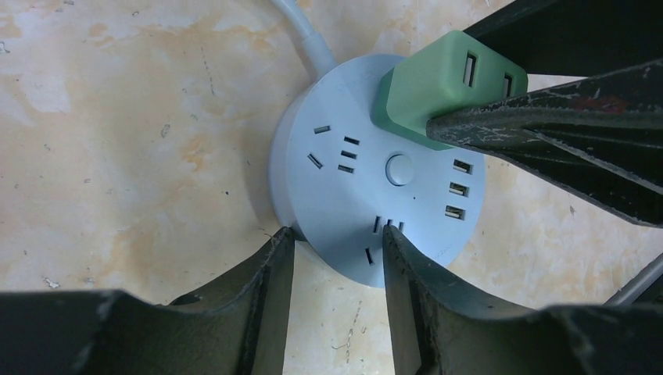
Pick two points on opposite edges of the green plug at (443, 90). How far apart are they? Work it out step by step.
True span: about 4.9 cm
Edges: (389, 130), (497, 52)
Span in the image = sqrt((497 - 389)^2 + (130 - 52)^2) = 133 px
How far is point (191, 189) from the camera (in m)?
0.146
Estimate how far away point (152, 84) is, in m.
0.140
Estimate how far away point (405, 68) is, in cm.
12.9
